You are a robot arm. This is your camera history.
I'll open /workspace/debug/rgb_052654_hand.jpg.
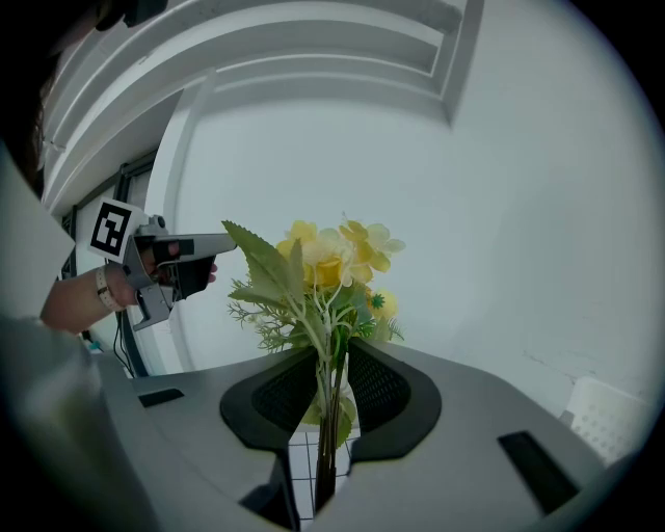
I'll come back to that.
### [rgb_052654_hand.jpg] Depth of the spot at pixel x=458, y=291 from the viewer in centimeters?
42.9

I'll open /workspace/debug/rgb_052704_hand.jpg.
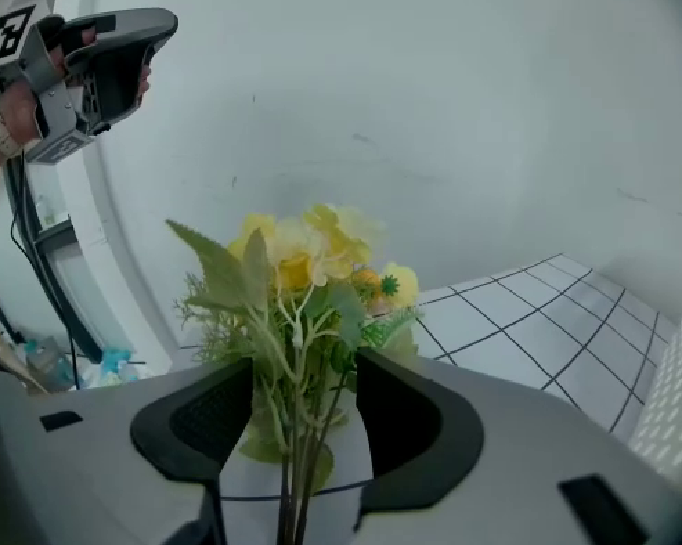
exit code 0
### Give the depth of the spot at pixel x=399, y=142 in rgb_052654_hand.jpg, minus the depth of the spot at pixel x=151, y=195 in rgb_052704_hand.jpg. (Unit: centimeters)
8.2

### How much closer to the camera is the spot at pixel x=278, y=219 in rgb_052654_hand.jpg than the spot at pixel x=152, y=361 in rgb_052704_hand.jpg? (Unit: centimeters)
10.8

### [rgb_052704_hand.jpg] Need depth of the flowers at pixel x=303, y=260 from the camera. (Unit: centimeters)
11.6

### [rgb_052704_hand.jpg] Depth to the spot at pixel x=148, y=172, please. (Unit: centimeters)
27.9

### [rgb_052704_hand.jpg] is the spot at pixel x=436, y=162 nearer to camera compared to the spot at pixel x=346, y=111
No

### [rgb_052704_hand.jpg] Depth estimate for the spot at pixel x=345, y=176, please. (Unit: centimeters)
36.6

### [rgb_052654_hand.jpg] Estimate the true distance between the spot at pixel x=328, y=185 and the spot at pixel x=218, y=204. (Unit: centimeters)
31.3

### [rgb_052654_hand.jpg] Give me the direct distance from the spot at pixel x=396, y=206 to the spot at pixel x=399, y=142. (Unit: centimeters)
21.3

